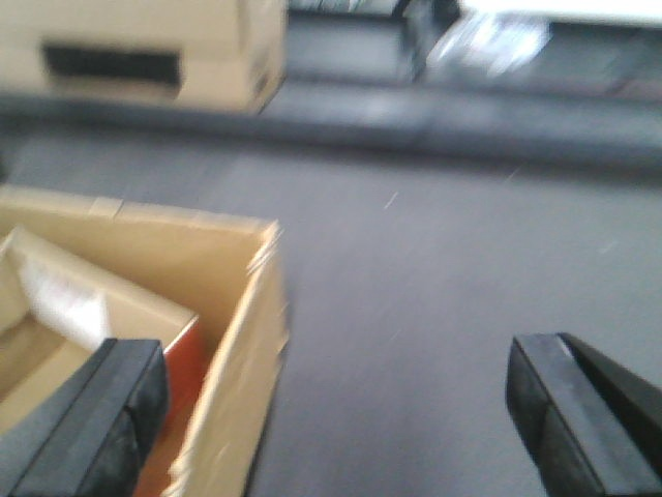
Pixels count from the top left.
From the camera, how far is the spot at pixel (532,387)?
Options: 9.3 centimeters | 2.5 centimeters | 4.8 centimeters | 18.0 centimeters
9.3 centimeters
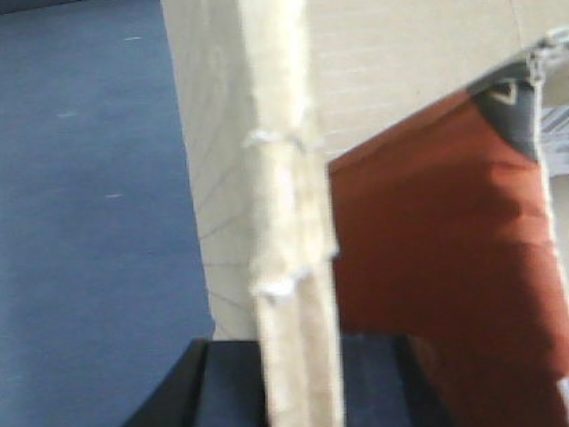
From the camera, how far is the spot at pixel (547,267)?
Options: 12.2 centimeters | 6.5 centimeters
12.2 centimeters
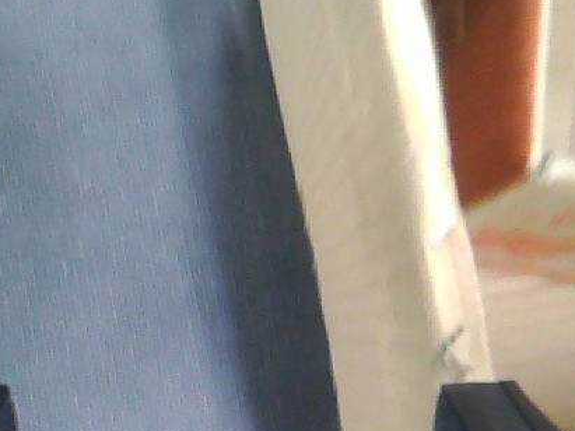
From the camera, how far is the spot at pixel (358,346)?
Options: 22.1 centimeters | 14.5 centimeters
22.1 centimeters
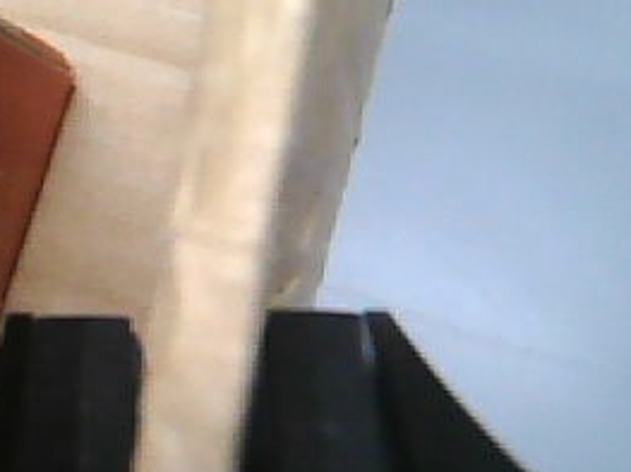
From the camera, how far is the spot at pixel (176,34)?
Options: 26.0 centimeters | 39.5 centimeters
26.0 centimeters
